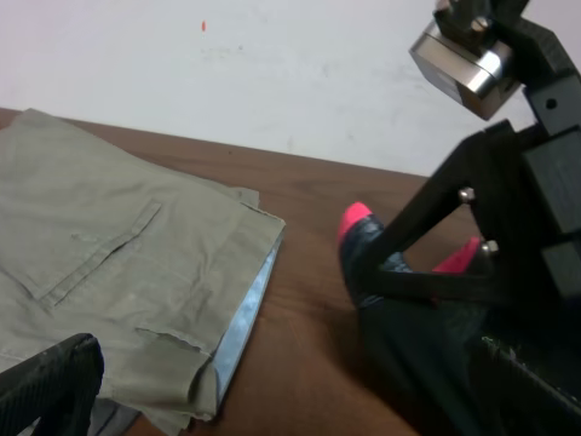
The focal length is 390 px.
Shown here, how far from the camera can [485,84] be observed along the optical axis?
0.487ft

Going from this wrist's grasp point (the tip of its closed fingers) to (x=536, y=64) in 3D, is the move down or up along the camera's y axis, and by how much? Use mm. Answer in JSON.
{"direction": "up", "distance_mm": 89}

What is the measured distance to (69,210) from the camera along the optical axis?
1.118 ft

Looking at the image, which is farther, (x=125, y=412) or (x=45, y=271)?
(x=45, y=271)

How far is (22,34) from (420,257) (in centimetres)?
63.1

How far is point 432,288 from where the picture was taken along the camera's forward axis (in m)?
0.161

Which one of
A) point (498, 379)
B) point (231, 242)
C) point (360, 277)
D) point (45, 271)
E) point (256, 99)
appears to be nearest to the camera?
point (498, 379)

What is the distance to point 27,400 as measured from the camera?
0.226ft

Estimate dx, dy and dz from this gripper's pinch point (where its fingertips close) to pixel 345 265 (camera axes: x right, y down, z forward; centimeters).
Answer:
(2.8, -1.0, 10.1)

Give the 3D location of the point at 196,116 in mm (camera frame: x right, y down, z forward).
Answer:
(-143, -154, 599)

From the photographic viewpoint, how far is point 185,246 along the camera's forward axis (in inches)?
12.88

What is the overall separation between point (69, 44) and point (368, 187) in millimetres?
478

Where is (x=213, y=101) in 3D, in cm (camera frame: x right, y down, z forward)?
(-11.4, -17.3, 58.3)

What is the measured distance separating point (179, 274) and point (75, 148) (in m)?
0.177

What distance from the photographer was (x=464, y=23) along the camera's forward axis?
0.489 feet

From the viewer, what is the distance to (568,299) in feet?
0.378

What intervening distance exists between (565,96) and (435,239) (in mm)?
350

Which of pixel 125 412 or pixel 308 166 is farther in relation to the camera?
pixel 308 166

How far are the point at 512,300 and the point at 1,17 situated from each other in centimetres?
72.1

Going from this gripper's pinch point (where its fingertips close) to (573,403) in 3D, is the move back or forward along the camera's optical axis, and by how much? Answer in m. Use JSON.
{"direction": "back", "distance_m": 0.029}

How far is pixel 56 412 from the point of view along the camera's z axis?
80mm

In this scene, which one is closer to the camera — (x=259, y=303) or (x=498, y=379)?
(x=498, y=379)

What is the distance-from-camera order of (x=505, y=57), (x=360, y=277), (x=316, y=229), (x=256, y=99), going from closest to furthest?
(x=505, y=57) → (x=360, y=277) → (x=316, y=229) → (x=256, y=99)

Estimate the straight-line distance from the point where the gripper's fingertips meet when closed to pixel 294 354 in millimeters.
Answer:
212

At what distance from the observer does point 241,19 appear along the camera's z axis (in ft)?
1.702

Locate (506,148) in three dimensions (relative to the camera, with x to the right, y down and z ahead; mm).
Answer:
(79, -25, 142)

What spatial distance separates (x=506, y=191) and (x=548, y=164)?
2.0 cm
